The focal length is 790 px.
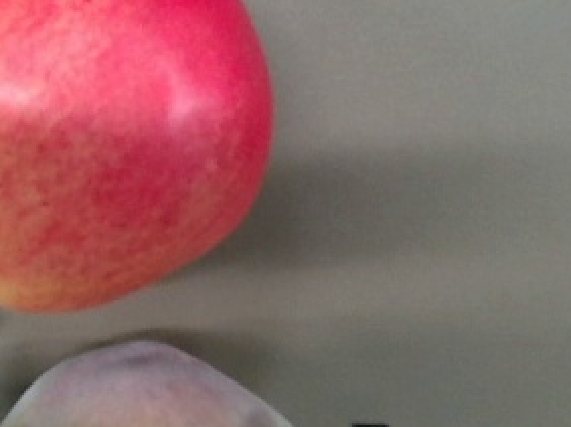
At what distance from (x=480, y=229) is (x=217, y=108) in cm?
11.4

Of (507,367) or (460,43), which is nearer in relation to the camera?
(460,43)

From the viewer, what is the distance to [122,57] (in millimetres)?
122

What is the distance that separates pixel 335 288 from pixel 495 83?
6.9 centimetres

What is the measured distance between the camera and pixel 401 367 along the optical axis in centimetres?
22.7

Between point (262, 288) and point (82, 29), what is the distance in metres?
0.11

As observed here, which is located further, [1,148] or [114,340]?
[114,340]

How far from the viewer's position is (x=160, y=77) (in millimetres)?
125

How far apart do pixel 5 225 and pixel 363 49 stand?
112 mm

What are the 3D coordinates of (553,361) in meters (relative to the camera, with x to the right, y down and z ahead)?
(0.075, 0.042, 0.239)

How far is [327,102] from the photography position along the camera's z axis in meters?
0.20

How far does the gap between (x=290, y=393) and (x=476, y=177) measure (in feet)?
0.26

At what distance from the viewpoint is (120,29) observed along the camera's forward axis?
4.80 inches

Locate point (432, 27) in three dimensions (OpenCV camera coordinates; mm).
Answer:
(38, -49, 207)

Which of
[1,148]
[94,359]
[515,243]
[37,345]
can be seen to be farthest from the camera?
[515,243]

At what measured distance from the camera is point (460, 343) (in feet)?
0.75

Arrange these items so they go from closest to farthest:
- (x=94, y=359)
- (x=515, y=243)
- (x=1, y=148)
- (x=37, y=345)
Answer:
(x=1, y=148) → (x=94, y=359) → (x=37, y=345) → (x=515, y=243)

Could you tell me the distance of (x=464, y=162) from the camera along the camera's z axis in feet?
0.71

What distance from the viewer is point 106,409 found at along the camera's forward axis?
0.16m

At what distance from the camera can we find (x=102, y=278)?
0.448ft

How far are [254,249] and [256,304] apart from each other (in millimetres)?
15

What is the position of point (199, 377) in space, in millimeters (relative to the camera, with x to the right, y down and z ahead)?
(-20, 36, 176)

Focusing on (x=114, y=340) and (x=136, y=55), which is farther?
(x=114, y=340)
